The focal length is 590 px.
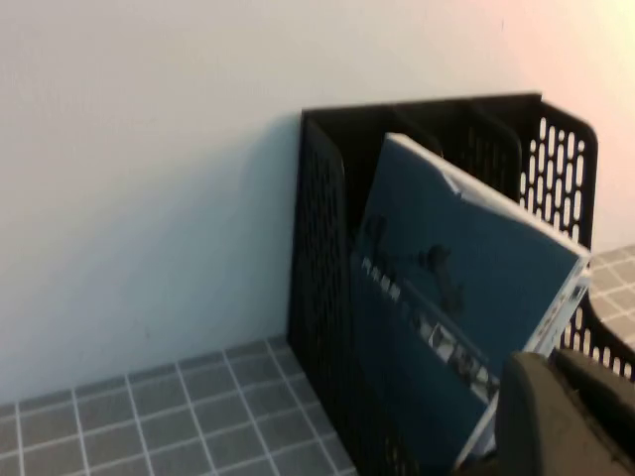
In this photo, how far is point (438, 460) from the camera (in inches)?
18.50

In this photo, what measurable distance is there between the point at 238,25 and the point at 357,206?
203mm

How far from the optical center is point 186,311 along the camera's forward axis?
1.938 feet

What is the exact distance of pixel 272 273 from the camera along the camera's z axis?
61.2 cm

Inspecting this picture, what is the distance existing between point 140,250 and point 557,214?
411 millimetres

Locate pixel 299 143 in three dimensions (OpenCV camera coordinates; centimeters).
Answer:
(-1.8, -8.9, 54.4)

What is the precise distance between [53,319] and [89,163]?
15.4cm

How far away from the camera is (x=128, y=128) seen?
0.474m

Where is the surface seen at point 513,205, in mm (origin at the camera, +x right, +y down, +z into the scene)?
(128, -23, 393)

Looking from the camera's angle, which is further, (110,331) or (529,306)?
(110,331)

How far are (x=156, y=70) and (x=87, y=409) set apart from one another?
0.334 meters

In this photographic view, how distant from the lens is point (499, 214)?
1.282 ft

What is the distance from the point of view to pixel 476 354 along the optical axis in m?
0.419

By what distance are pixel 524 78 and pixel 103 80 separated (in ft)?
1.343

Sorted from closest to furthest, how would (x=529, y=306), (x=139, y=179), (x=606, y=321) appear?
(x=529, y=306), (x=139, y=179), (x=606, y=321)

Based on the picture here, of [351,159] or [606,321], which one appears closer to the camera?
[351,159]

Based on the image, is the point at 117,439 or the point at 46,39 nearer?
the point at 46,39

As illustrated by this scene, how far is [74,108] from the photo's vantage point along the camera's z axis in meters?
0.450

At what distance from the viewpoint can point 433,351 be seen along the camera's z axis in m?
0.462

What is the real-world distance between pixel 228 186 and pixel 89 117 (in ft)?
0.431

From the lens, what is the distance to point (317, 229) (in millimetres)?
532

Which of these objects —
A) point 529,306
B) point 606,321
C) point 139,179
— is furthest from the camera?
point 606,321

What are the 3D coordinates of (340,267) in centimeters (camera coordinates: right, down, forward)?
(1.8, 2.2, 49.6)
